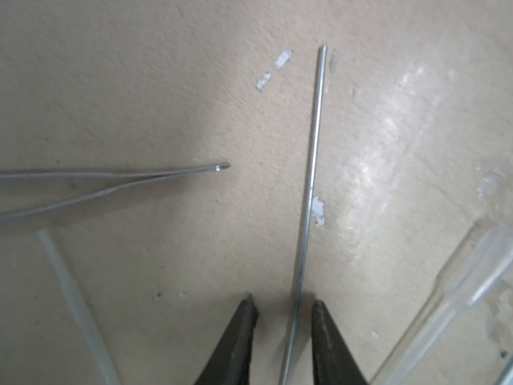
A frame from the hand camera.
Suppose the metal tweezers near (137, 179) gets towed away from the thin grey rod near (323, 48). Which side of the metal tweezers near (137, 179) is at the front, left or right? left
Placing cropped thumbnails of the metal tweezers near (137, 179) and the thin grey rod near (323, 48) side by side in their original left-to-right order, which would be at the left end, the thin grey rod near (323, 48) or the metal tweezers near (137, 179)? the metal tweezers
